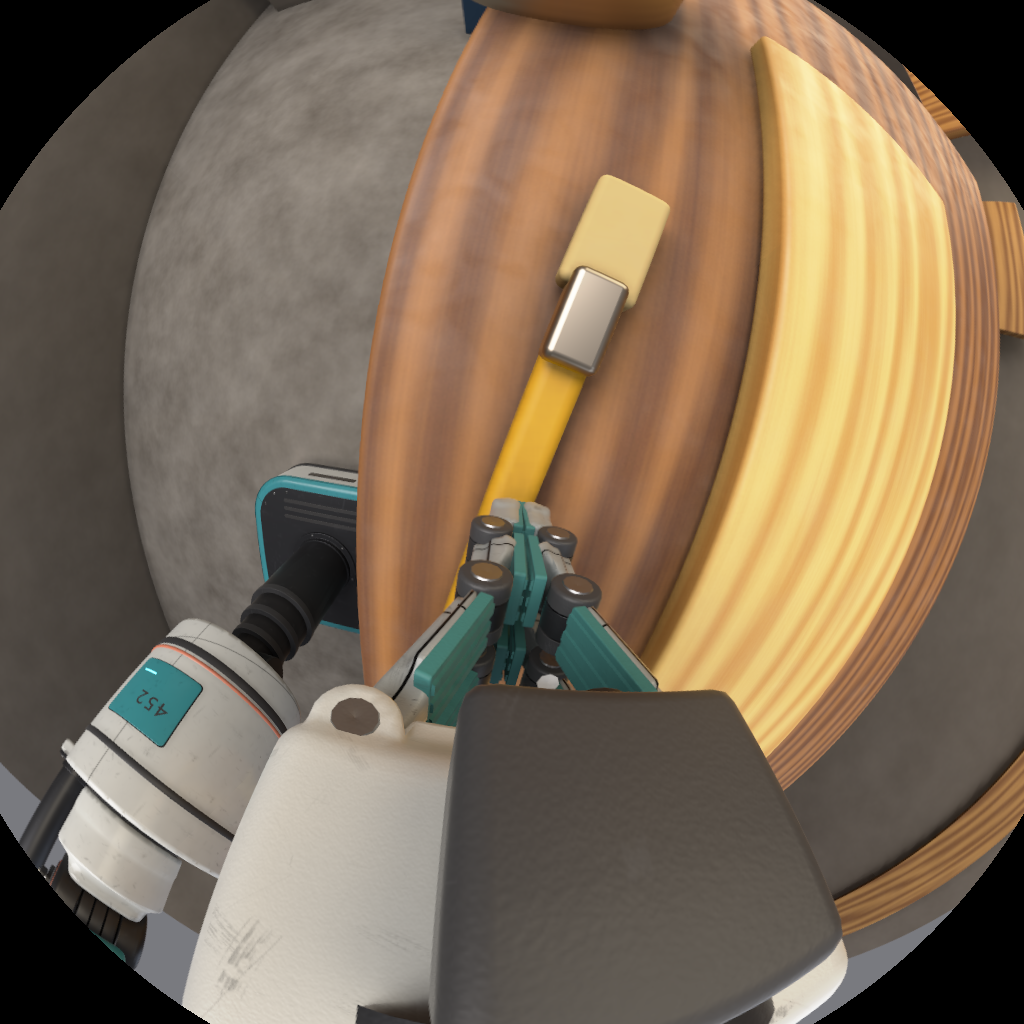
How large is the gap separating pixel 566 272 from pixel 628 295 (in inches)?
1.21

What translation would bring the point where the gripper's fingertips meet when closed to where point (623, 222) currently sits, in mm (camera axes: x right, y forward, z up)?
(53, -22, 161)

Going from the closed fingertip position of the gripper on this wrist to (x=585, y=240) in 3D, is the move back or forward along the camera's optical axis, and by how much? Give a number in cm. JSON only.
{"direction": "back", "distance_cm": 1.8}

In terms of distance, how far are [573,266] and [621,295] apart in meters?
0.026

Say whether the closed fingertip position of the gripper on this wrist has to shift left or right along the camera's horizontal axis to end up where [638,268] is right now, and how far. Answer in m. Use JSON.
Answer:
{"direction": "right", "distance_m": 0.060}

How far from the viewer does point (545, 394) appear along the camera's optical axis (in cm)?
16.4

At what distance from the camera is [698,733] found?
1.06 inches

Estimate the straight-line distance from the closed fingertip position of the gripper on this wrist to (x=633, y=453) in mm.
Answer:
101

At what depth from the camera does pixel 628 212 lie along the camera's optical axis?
0.124 m

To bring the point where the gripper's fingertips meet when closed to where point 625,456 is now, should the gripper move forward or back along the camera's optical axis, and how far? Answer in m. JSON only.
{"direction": "forward", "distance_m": 0.048}

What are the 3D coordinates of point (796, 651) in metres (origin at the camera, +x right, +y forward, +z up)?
(0.250, 0.228, -0.122)

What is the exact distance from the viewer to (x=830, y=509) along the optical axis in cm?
17.9

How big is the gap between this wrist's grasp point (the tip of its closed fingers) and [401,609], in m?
0.121

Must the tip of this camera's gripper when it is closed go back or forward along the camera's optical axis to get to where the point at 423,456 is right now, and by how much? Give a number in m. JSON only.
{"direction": "forward", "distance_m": 0.046}

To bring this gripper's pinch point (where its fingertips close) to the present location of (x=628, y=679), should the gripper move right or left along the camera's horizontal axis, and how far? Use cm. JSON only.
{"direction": "right", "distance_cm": 2.4}

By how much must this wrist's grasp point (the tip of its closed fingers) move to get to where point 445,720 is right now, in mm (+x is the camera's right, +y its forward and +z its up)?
(-17, -71, -29)

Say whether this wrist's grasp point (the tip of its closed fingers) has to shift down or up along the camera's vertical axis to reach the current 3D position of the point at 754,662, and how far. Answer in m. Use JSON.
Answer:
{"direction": "down", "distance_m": 0.099}

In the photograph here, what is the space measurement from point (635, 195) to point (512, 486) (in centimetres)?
16.6

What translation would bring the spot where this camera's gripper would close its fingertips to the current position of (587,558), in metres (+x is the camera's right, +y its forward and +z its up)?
(0.047, 0.071, -0.006)

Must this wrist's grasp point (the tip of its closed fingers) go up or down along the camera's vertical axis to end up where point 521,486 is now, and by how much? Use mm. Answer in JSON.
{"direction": "up", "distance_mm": 36}
